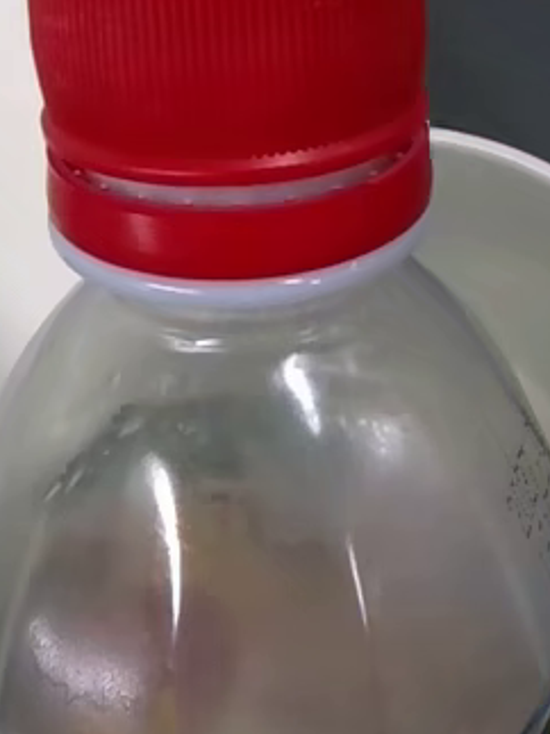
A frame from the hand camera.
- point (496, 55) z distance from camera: 1.286 m
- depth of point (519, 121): 1.255 m
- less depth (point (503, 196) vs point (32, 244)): Point (503, 196)
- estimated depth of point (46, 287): 0.578 m
